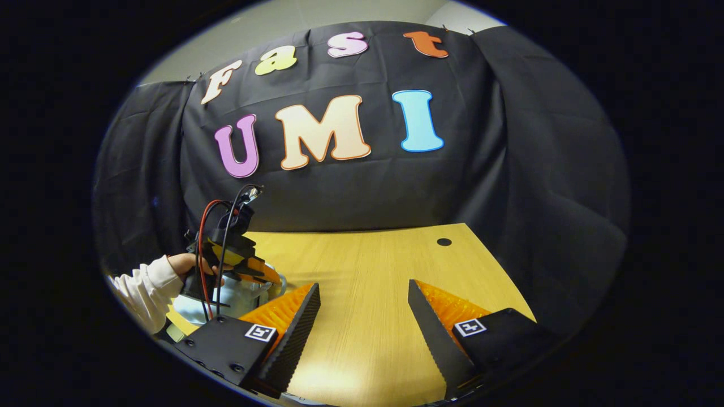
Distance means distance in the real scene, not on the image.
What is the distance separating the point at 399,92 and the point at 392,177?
420mm

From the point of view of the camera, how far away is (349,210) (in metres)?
0.747

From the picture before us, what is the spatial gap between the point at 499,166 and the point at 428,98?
45.1 centimetres

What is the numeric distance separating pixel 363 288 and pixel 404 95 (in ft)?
2.643

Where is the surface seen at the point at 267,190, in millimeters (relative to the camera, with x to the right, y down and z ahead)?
(-427, -97, 750)

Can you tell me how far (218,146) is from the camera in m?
0.675

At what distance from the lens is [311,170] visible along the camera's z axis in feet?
2.331

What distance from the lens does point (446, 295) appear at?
0.355ft

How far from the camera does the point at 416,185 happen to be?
68.5 centimetres

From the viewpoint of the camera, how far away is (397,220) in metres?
0.741

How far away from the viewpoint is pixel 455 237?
24.39 inches

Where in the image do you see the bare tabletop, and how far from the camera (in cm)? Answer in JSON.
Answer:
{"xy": [362, 265], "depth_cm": 55.6}

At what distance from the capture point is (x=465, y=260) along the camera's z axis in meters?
0.484

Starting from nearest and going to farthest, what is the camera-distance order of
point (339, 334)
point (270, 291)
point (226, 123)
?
point (339, 334)
point (270, 291)
point (226, 123)

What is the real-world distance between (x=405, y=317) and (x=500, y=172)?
2.462 ft

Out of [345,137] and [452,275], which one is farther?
[345,137]

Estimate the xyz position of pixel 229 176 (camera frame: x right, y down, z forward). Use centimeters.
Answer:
(-66.2, -18.7, 72.5)

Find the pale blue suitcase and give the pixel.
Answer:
[227, 300]

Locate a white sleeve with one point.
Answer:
(145, 291)

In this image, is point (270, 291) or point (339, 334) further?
point (270, 291)
